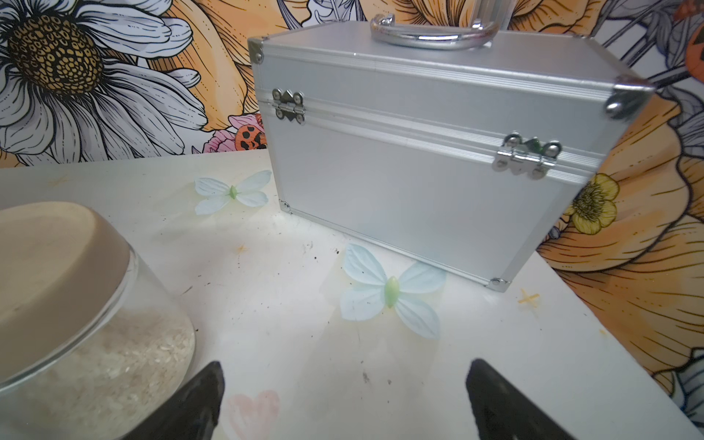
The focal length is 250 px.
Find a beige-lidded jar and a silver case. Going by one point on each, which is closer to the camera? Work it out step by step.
Beige-lidded jar: pixel (99, 336), depth ≈ 11.0 cm
Silver case: pixel (385, 165), depth ≈ 19.6 cm
Comparison: 11.0 < 19.6
Closer to the camera: beige-lidded jar
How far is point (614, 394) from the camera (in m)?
0.173
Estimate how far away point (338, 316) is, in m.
0.208
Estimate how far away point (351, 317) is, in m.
0.207
